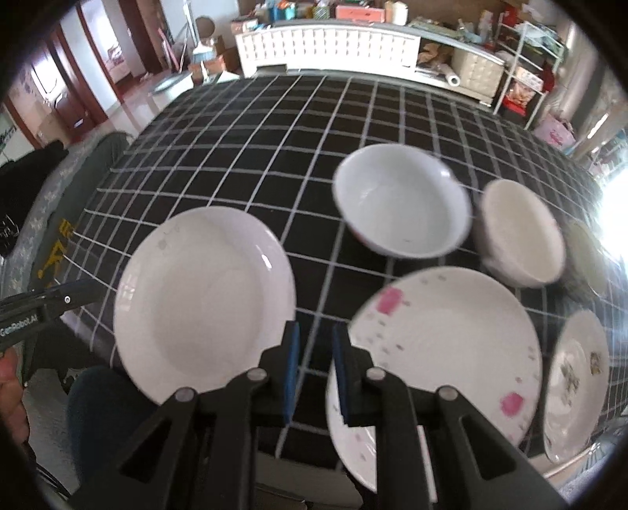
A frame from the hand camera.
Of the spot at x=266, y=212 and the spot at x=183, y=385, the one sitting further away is the spot at x=266, y=212.
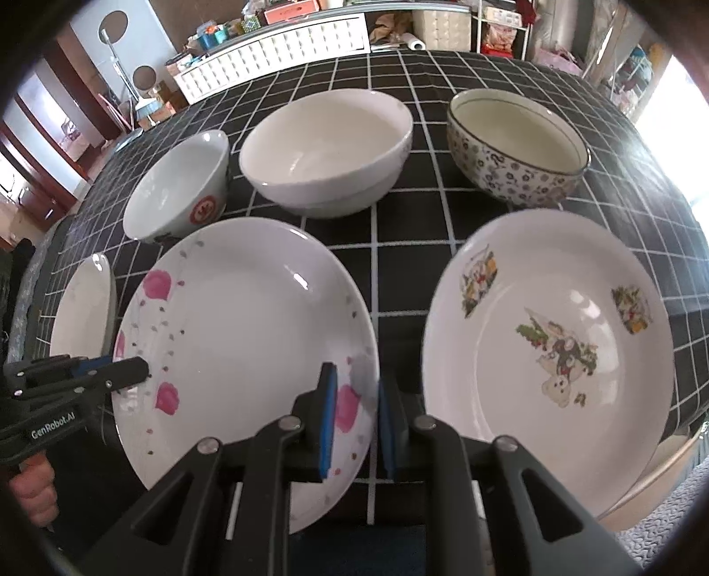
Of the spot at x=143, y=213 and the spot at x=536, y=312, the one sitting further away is the spot at x=143, y=213.
